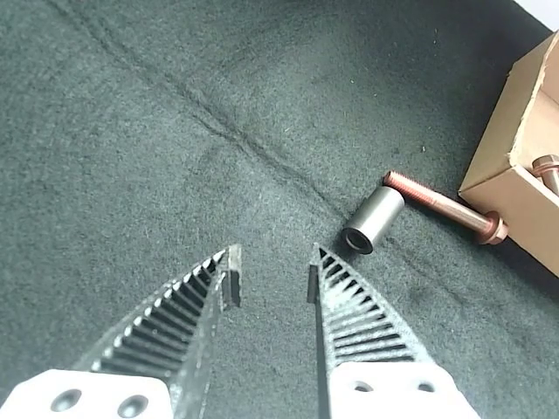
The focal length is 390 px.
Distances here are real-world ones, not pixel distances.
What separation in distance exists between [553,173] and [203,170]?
22.4 cm

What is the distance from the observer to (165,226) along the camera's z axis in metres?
0.17

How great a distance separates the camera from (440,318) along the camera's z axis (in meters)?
0.20

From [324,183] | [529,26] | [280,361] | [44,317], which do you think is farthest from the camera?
[529,26]

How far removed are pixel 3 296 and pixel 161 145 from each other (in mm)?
86

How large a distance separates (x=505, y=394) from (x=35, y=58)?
0.27 m

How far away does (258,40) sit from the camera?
0.739 feet

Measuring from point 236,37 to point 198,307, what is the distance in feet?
0.56

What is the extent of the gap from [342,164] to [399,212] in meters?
0.04

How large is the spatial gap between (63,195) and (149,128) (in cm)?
4.8

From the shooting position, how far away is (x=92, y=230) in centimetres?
15.9

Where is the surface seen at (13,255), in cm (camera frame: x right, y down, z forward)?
(-9.9, 1.7, 14.7)

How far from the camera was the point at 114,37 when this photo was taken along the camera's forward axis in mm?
195

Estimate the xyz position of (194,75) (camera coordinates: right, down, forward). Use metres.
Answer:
(-0.044, -0.069, 0.202)

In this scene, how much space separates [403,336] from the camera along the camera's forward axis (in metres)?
0.09

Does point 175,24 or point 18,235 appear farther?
point 175,24

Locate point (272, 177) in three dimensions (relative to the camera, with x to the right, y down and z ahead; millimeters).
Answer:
(-3, -16, 195)

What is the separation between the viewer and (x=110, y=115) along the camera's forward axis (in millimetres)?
179

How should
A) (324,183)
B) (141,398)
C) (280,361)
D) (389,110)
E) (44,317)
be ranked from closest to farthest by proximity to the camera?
(141,398) < (44,317) < (280,361) < (324,183) < (389,110)

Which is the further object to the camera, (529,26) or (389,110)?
(529,26)

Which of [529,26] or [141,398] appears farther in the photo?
[529,26]

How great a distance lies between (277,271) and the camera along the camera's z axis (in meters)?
0.18

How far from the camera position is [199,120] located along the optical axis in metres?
0.19
